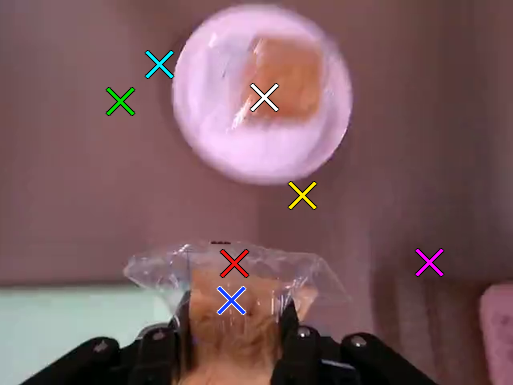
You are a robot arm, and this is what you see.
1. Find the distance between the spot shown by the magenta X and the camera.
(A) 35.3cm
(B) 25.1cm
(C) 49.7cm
(A)
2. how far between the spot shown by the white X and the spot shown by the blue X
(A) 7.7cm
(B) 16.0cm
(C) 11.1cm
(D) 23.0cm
(D)
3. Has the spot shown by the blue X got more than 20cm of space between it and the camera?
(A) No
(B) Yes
(A)
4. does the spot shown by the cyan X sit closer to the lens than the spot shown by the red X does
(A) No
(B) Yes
(A)
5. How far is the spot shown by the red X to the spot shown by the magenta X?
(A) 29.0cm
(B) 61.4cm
(A)
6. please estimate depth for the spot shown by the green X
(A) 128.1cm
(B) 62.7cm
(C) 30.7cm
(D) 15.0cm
(C)
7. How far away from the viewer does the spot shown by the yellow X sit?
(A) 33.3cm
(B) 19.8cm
(A)
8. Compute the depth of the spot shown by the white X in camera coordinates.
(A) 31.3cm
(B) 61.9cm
(A)
